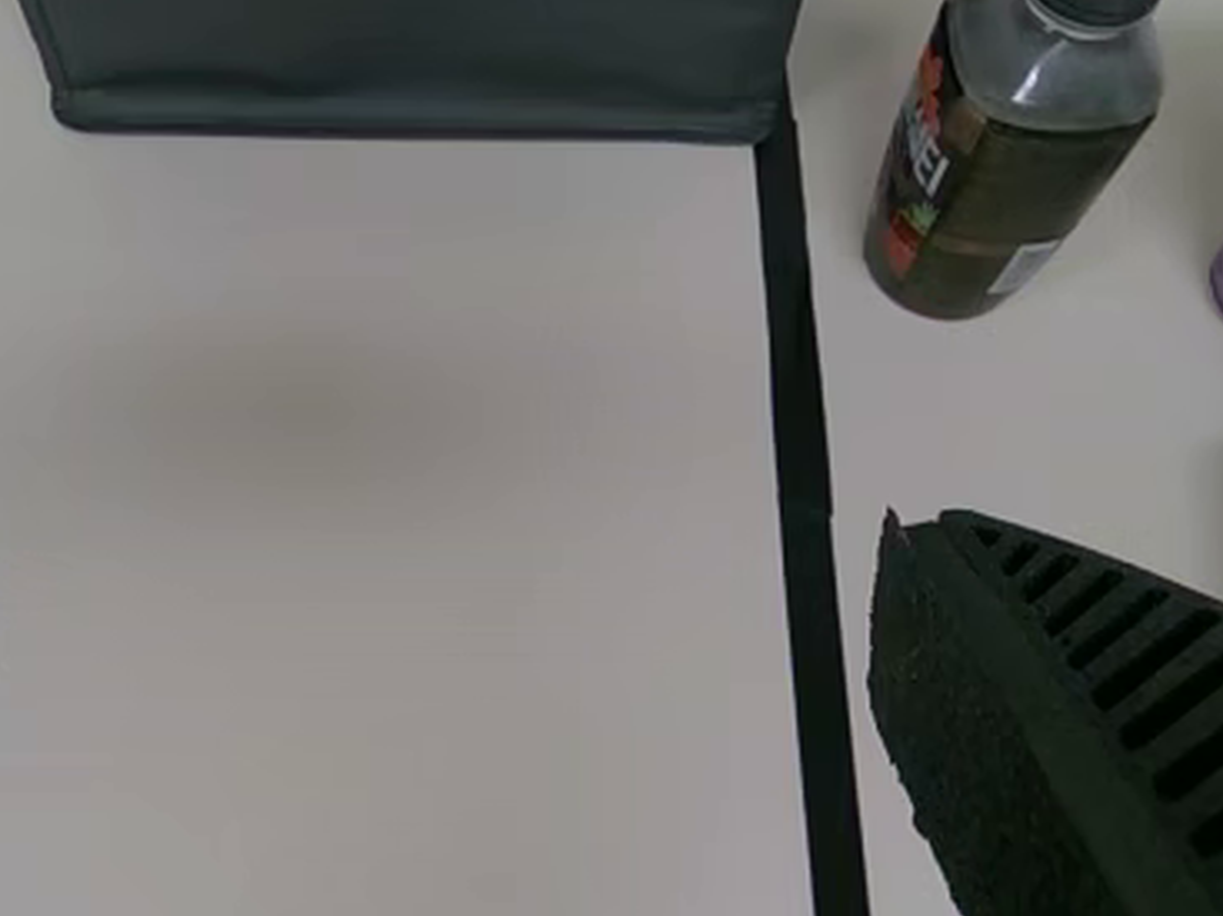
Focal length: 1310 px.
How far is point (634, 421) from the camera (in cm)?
49.0
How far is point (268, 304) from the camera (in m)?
0.508
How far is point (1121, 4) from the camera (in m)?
0.371
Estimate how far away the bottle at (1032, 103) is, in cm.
41.0
